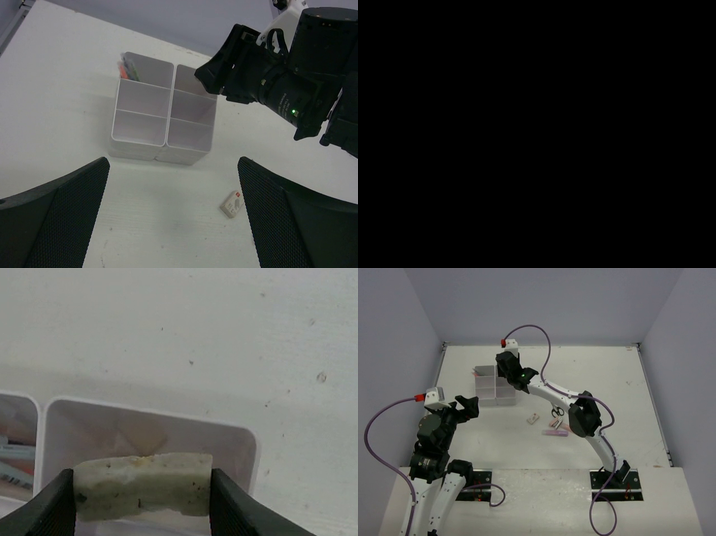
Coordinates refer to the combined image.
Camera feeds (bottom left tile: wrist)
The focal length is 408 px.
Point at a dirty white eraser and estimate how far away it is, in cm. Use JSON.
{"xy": [142, 484], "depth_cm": 14.0}
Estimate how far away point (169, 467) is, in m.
0.14
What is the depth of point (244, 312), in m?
0.33
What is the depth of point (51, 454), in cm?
18.9
